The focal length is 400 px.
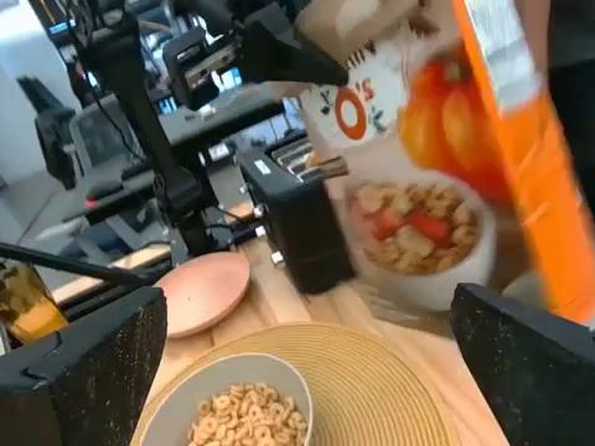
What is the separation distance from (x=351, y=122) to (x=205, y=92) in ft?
0.374

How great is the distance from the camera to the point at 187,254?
78.6 centimetres

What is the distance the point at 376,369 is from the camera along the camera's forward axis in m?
0.443

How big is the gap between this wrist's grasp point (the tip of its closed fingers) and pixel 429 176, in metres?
0.199

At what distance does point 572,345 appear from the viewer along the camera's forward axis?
7.3cm

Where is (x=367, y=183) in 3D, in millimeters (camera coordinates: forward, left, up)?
(320, -54, 31)

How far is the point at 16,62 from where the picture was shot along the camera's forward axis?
446.6 centimetres

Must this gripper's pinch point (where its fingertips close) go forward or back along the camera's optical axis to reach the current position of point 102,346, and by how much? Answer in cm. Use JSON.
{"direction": "back", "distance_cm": 3.6}

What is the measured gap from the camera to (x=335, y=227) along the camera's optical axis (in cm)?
54.6

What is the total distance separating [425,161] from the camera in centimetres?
27.7

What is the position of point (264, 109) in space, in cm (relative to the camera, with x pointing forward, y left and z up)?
(123.2, 10.2, 34.7)

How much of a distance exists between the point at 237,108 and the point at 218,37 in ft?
3.231

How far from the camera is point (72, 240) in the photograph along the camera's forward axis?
6.500ft

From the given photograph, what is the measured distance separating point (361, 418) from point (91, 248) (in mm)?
1828

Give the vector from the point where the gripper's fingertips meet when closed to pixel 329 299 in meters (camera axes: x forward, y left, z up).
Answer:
(0.459, -0.039, -0.088)

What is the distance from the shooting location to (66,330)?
0.238 feet

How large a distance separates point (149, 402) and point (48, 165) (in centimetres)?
430.4

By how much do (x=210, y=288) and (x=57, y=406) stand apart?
64.6cm

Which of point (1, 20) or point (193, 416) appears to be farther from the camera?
point (1, 20)

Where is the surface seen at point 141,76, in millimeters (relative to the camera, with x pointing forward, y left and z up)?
(606, 239, 225)

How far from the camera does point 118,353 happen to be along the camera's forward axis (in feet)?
0.262

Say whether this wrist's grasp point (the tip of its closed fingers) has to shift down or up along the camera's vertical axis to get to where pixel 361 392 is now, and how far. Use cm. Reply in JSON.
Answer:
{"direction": "down", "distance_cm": 15.8}

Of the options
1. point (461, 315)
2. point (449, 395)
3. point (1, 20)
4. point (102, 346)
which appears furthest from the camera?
point (1, 20)

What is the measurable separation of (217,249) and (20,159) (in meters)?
5.220

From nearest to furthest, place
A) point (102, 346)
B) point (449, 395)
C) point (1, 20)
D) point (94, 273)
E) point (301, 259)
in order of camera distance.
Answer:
point (102, 346), point (449, 395), point (301, 259), point (94, 273), point (1, 20)

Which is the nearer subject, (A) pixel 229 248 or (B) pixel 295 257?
(B) pixel 295 257
